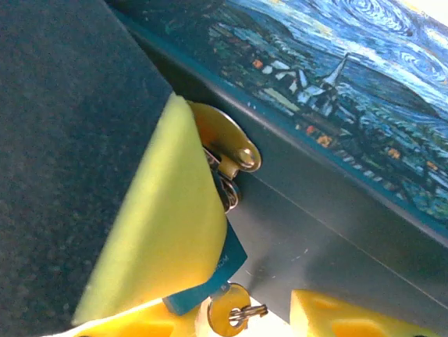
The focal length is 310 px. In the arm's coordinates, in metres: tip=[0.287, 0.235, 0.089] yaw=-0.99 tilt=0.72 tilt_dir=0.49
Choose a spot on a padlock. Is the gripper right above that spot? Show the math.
Padlock: at (222, 274)
Going straight down, the gripper lands at: (249, 304)
Error right in the image ~ -0.008 m
Error up in the image ~ 0.009 m
Image right, in the arm's axes = (cos(yaw), sin(yaw)) = (cos(-0.99), sin(-0.99)) = (0.549, -0.836)
Image up, in the arm's axes = (-sin(yaw), cos(yaw)) = (0.836, 0.549)
Move = error right * image right + error up * image up = -0.008 * (0.549, -0.836) + 0.009 * (0.836, 0.549) = (0.003, 0.012) m
New position = tip + move = (0.287, 0.235) + (0.003, 0.012) = (0.290, 0.247) m
Length of the move = sqrt(0.003**2 + 0.012**2) = 0.012 m
Lined up (within 0.02 m)? 0.012 < 0.02, so yes
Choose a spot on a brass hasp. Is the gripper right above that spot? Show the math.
Brass hasp: at (232, 149)
Going straight down, the gripper lands at: (249, 304)
Error right in the image ~ -0.006 m
Error up in the image ~ 0.035 m
Image right, in the arm's axes = (cos(yaw), sin(yaw)) = (cos(-0.99), sin(-0.99)) = (0.549, -0.836)
Image up, in the arm's axes = (-sin(yaw), cos(yaw)) = (0.836, 0.549)
Move = error right * image right + error up * image up = -0.006 * (0.549, -0.836) + 0.035 * (0.836, 0.549) = (0.026, 0.024) m
New position = tip + move = (0.287, 0.235) + (0.026, 0.024) = (0.313, 0.259) m
Length of the move = sqrt(0.026**2 + 0.024**2) = 0.035 m
Lined up (within 0.02 m)? 0.035 >= 0.02, so no
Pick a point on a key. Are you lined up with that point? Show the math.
Key: at (226, 310)
Going straight down, the gripper lands at: (249, 304)
Error right in the image ~ -0.007 m
Error up in the image ~ 0.000 m
Image right, in the arm's axes = (cos(yaw), sin(yaw)) = (cos(-0.99), sin(-0.99)) = (0.549, -0.836)
Image up, in the arm's axes = (-sin(yaw), cos(yaw)) = (0.836, 0.549)
Move = error right * image right + error up * image up = -0.007 * (0.549, -0.836) + 0.000 * (0.836, 0.549) = (-0.004, 0.006) m
New position = tip + move = (0.287, 0.235) + (-0.004, 0.006) = (0.283, 0.241) m
Length of the move = sqrt((-0.004)**2 + 0.006**2) = 0.007 m
Lined up (within 0.02 m)? 0.007 < 0.02, so yes
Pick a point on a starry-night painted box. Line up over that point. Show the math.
Starry-night painted box: at (369, 87)
Going straight down, the gripper lands at: (249, 304)
Error right in the image ~ 0.028 m
Error up in the image ~ 0.054 m
Image right, in the arm's axes = (cos(yaw), sin(yaw)) = (cos(-0.99), sin(-0.99)) = (0.549, -0.836)
Image up, in the arm's axes = (-sin(yaw), cos(yaw)) = (0.836, 0.549)
Move = error right * image right + error up * image up = 0.028 * (0.549, -0.836) + 0.054 * (0.836, 0.549) = (0.061, 0.006) m
New position = tip + move = (0.287, 0.235) + (0.061, 0.006) = (0.348, 0.241) m
Length of the move = sqrt(0.061**2 + 0.006**2) = 0.061 m
Lined up already (within 0.02 m)? 0.061 >= 0.02, so no
